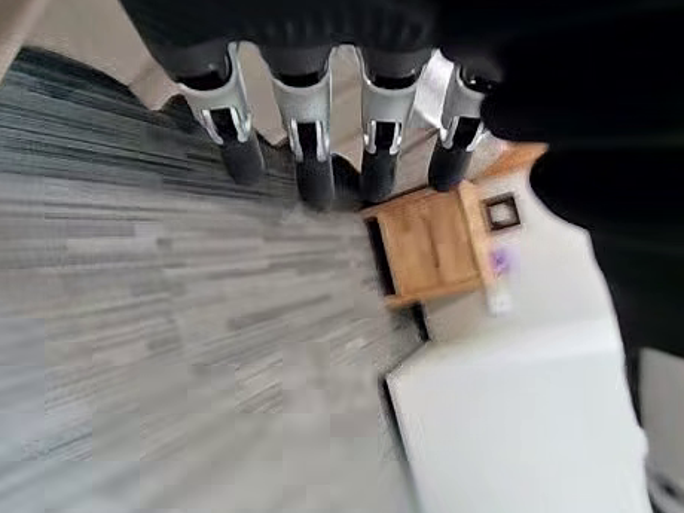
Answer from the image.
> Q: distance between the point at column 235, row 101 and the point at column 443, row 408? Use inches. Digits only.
58.0
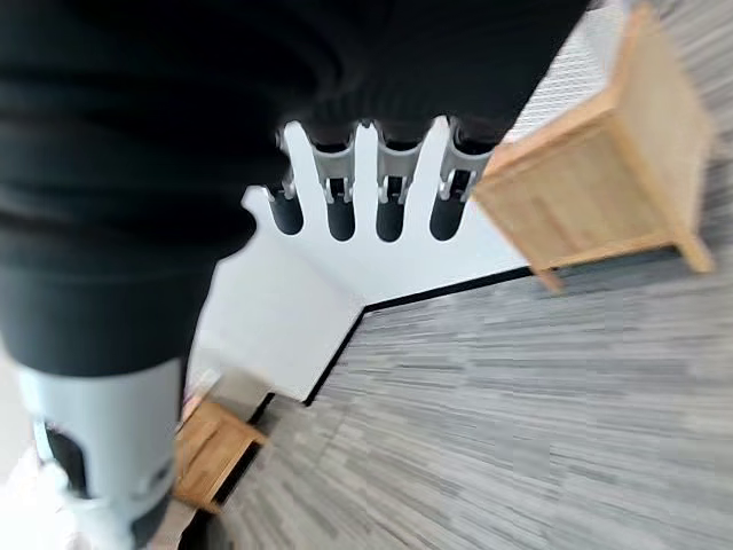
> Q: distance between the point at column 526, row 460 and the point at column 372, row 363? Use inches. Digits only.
30.2
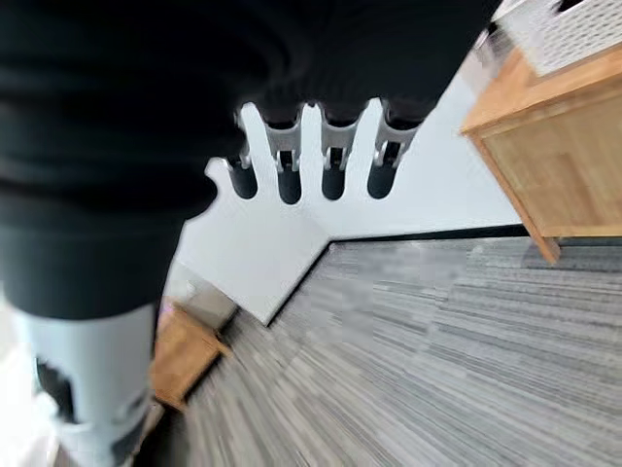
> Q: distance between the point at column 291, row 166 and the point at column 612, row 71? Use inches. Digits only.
19.0
